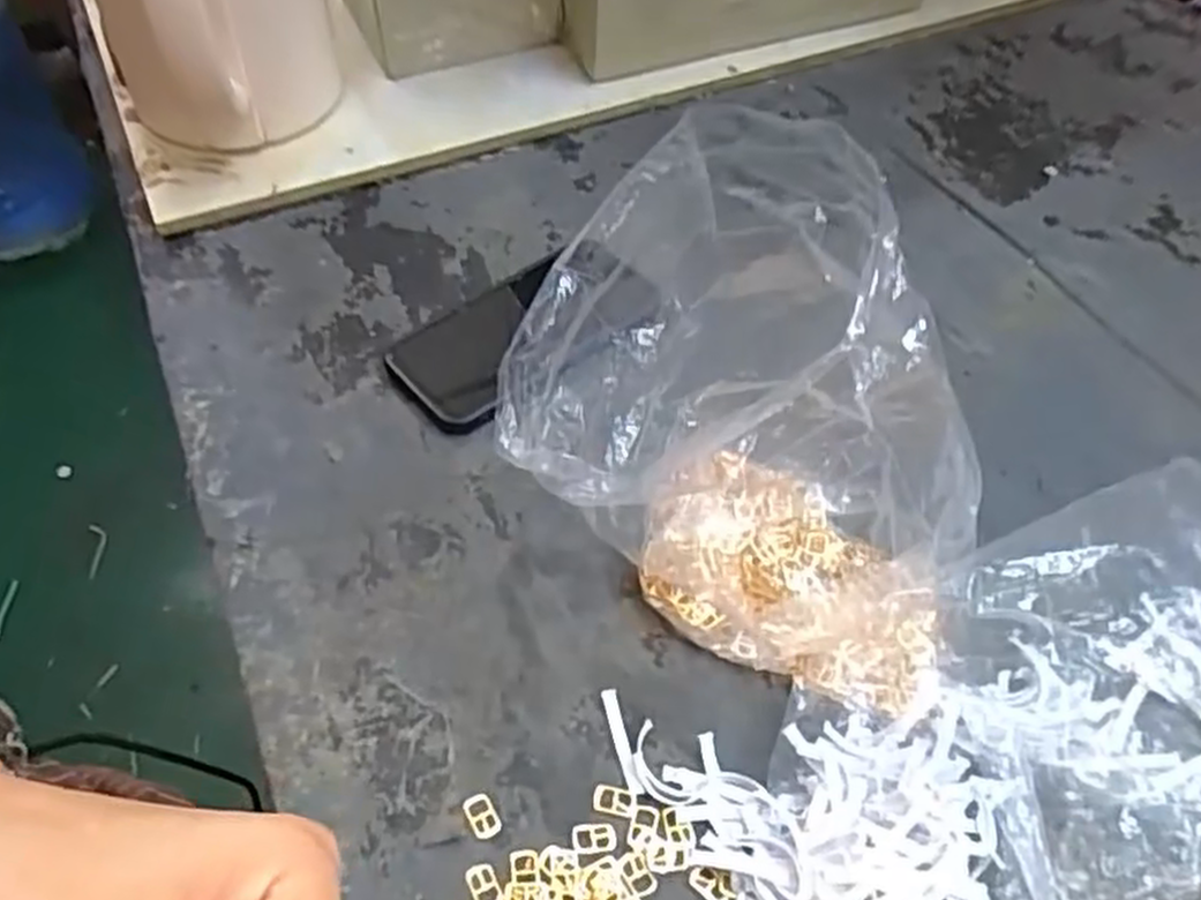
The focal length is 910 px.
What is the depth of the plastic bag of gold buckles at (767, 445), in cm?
37.5
